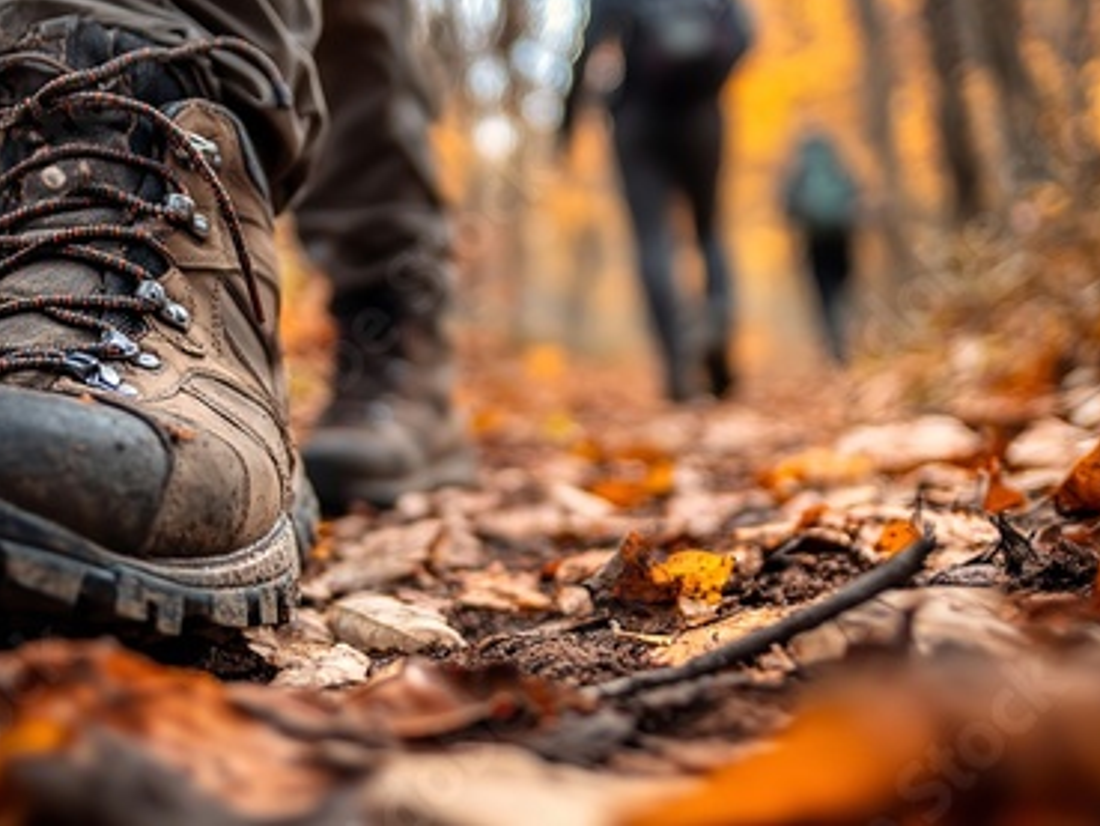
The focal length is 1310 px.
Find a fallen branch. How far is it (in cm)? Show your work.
Position in the image: (782, 627)
Edge pixels: (597, 696), (934, 547)
Span in the image = √((934 - 597)² + (696 - 547)²) = 368 px
Real span ≈ 8.8 cm
Depth = focal length · real span / span in the image = 1310 · 8.8 / 368 = 31.3 cm
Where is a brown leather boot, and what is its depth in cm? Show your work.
Position in the image: (84, 383)
Edge pixels: (7, 627), (180, 49)
Span in the image = √((180 - 7)² + (627 - 49)²) = 603 px
Real span ≈ 17.1 cm
Depth = focal length · real span / span in the image = 1310 · 17.1 / 603 = 37.1 cm
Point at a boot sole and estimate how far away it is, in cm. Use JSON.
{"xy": [22, 568], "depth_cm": 31.0}
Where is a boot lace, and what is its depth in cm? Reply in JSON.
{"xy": [90, 237], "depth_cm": 39.6}
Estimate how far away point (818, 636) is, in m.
0.310
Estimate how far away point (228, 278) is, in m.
0.432
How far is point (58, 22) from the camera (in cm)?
40.9
